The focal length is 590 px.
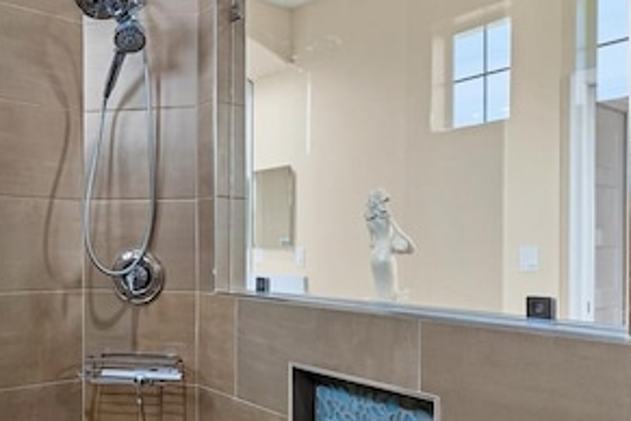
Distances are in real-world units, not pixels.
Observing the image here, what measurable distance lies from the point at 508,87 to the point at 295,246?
1.22 m

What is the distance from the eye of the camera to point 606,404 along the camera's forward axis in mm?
1026

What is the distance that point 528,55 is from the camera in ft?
8.80

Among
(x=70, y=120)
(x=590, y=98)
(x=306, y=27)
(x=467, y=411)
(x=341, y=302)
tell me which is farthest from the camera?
(x=306, y=27)

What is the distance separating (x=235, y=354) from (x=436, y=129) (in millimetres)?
1537

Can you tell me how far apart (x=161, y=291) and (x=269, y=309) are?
0.40 meters

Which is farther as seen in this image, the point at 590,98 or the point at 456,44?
the point at 456,44

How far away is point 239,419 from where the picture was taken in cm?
166

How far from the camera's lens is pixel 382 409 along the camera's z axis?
1427mm

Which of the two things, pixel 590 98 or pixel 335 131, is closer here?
pixel 590 98

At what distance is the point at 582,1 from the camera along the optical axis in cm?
236

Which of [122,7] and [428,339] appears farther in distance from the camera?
[122,7]

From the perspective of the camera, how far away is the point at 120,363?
175 cm

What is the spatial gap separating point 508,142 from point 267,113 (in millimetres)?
1104

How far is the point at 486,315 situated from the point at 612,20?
897mm

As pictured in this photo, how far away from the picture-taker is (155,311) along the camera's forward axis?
5.90ft

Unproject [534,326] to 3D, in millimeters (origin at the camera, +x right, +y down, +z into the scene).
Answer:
(369, 208, 1139)

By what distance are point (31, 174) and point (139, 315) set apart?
0.56 meters

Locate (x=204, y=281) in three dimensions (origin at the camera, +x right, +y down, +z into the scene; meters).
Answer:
(-0.35, 0.22, 1.80)

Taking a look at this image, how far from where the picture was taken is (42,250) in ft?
5.63

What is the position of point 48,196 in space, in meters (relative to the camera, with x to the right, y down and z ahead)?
(-0.84, -0.04, 1.74)

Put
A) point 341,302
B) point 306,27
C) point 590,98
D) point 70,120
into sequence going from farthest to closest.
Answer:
point 306,27 → point 590,98 → point 70,120 → point 341,302

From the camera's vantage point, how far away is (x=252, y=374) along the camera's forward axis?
1.64m
